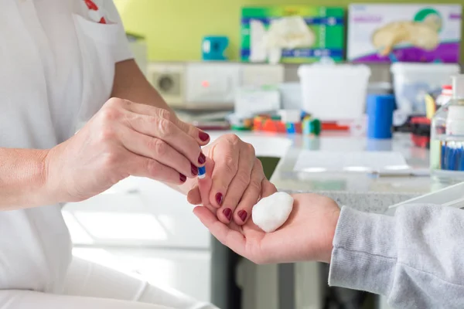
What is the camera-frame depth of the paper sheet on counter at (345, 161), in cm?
127.1
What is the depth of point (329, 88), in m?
2.24
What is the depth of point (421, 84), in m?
2.69
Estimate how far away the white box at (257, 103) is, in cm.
243.8
